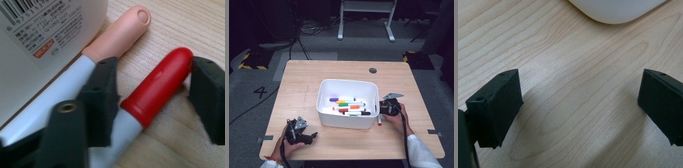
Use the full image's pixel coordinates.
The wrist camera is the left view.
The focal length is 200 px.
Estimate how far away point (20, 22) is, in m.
0.063
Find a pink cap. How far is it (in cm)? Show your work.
Pixel: (121, 35)
Endpoints: (110, 26), (130, 47)
Apparent size = sqrt((130 - 110)^2 + (47 - 26)^2) = 29 px
Actual size: about 1.6 cm
Distance = focal length * actual size / apparent size = 200 * 1.6 / 29 = 11.0 cm
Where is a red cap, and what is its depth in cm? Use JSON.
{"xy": [159, 79], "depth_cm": 8.7}
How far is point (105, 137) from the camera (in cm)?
6.7
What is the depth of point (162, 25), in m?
0.130
